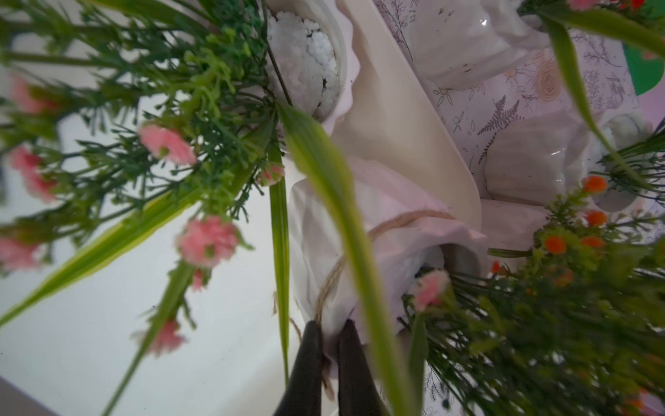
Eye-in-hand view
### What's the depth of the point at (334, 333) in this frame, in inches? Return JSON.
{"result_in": 3.4}

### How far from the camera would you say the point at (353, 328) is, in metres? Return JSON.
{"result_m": 0.088}

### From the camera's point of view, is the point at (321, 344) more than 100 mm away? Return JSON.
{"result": false}

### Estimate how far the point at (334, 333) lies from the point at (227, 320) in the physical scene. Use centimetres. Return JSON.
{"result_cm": 15.1}

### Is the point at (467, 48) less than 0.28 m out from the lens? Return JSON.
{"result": true}

